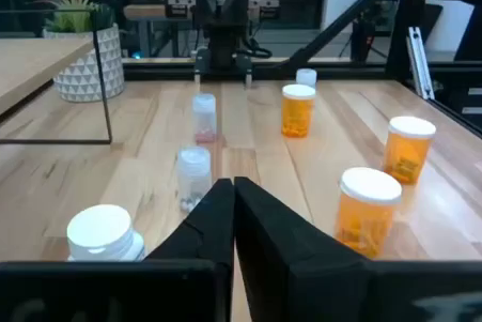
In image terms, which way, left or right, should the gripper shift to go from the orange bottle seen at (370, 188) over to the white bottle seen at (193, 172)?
left
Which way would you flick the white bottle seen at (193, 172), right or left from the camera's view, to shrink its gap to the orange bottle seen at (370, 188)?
right
